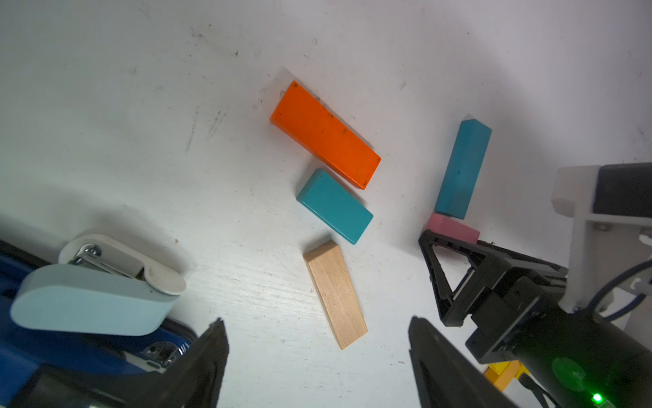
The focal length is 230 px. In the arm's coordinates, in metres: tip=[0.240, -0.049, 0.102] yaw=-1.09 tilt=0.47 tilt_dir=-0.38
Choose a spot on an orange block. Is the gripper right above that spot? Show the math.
Orange block: pixel (300, 116)
Going straight down, the gripper lands at: (279, 249)
Gap right in the image ~ 0.015 m
Gap up in the image ~ 0.094 m
Image right, in the arm's axes = (cos(yaw), sin(yaw)) = (cos(-1.09), sin(-1.09)) = (0.462, -0.887)
Image up, in the arm's axes = (-sin(yaw), cos(yaw)) = (0.887, 0.462)
Move = gap right * image right + gap up * image up = 0.015 * (0.462, -0.887) + 0.094 * (0.887, 0.462) = (0.090, 0.030) m
Goal = tip + move = (0.240, -0.049) + (0.090, 0.030) = (0.330, -0.019) m
Distance to move = sqrt(0.090**2 + 0.030**2) = 0.095 m
Lined up (within 0.02 m)? 0.095 >= 0.02, so no
